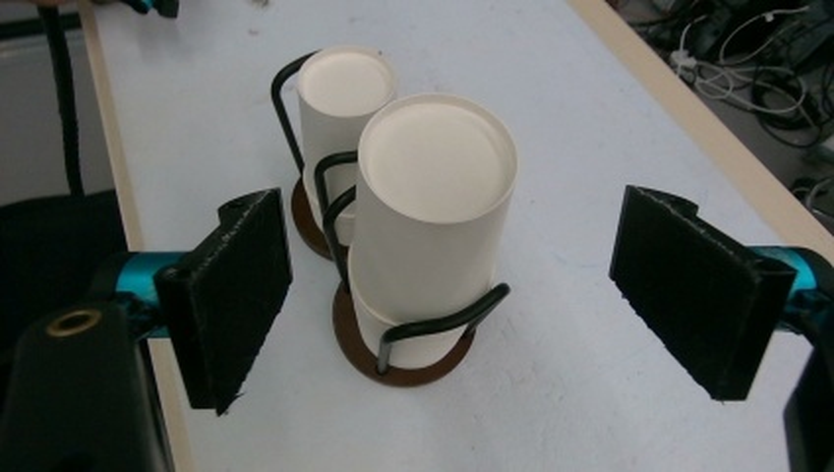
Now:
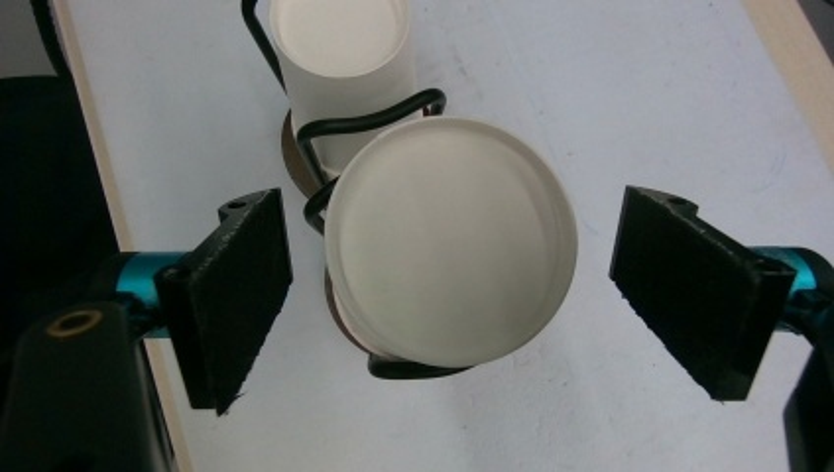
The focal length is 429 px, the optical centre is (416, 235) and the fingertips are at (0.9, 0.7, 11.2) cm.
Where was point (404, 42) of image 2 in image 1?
[392, 94]
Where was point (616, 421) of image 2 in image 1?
[615, 430]
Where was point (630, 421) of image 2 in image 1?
[629, 429]
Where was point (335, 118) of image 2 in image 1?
[343, 152]
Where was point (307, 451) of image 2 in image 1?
out of view
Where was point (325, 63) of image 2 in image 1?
[337, 108]
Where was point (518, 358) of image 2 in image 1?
[514, 377]
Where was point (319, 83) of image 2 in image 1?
[333, 123]
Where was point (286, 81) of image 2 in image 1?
[301, 146]
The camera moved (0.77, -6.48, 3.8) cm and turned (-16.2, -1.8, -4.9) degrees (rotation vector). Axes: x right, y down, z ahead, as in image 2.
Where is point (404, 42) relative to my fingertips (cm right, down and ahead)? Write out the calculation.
In image 1: (392, 94)
Lens distortion: small
With the camera's turn undone = (392, 94) rotated by (16.2, 1.8, 4.9) degrees = (423, -60)
Disparity in y = -60 − 42 = -102 px
Pixels from centre = -60 − 235 = -295 px
Depth = (focal length × move down − pixels from centre × move ahead) ÷ disparity = (429 × (-6.48) − (-295) × 3.8) ÷ (-102) = (-2779.92 − (-1121)) ÷ (-102) = -1658.92 ÷ (-102) = 16.3 cm
Right of the camera = (x − centre x) × depth ÷ focal length = (404 − 416) × 16.3 ÷ 429 = -0.5 cm
Down from the camera = (y − centre y) × depth ÷ focal length = (42 − 235) × 16.3 ÷ 429 = -7.3 cm
From the fingertips = (right, down, depth) − fingertips = (-0.5, -7.3, 16.3) − (0.9, 0.7, 11.2) = (-1.4, -8.0, 5.1) cm
Would the fingertips close on that exact spot? no
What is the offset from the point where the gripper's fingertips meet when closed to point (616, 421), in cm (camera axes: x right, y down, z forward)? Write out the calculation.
In image 1: (615, 430)
Lens distortion: small
With the camera's turn undone = (615, 430) rotated by (16.2, 1.8, 4.9) degrees = (602, 314)
Disparity in y = 314 − 421 = -107 px
Pixels from centre = 314 − 235 = 79 px
Depth = (focal length × move down − pixels from centre × move ahead) ÷ disparity = (429 × (-6.48) − 79 × 3.8) ÷ (-107) = (-2779.92 − 300.2) ÷ (-107) = -3080.12 ÷ (-107) = 28.8 cm
Right of the camera ≈ 13.6 cm
Down from the camera ≈ 12.7 cm
From the fingertips = (right, down, depth) − fingertips = (13.6, 12.7, 28.8) − (0.9, 0.7, 11.2) = (12.7, 12.0, 17.6) cm
Would the fingertips close on that exact spot? no
